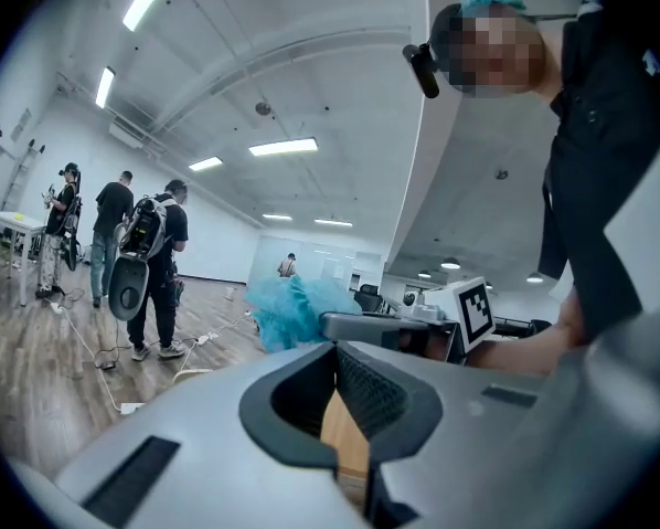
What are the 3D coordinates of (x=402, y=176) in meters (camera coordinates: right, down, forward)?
(1.691, -2.057, 3.418)

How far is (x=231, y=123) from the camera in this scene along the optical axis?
2504 millimetres

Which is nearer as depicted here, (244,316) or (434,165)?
(434,165)

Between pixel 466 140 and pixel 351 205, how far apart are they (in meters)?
3.860

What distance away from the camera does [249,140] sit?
3.046m

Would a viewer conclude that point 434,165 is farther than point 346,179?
No

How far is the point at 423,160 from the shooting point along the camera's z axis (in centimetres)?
112.4

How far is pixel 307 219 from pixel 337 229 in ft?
4.350

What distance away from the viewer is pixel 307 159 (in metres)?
3.555

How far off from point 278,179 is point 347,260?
356.7 cm

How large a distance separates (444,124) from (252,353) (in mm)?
2839

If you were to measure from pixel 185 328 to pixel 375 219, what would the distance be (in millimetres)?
5947

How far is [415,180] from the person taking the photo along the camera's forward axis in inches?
54.62

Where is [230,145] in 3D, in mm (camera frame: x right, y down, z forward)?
(-2475, -2933, 3191)

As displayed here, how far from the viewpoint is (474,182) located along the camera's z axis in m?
2.344

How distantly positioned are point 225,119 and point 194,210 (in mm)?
3080

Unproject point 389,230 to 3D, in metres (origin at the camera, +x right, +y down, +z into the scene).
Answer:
(2.226, -1.285, 5.990)

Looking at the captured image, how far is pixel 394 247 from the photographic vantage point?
3683 mm

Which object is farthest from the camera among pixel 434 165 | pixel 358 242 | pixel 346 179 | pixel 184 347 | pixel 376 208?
pixel 358 242

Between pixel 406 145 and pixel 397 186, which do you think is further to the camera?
pixel 397 186

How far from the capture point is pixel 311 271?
6148 millimetres

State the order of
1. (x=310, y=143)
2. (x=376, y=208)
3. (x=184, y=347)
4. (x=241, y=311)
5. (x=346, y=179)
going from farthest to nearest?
(x=376, y=208), (x=346, y=179), (x=241, y=311), (x=310, y=143), (x=184, y=347)

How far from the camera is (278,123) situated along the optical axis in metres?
2.507
